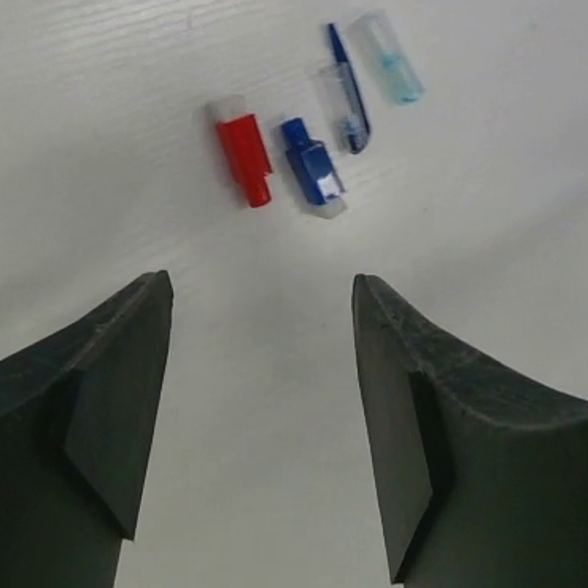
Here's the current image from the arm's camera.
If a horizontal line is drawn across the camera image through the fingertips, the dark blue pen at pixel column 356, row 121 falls above it.
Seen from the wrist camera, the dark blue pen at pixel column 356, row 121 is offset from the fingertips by 34 mm to the right.
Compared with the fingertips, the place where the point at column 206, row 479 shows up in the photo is lower.
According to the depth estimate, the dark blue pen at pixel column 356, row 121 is 244 mm from the camera.
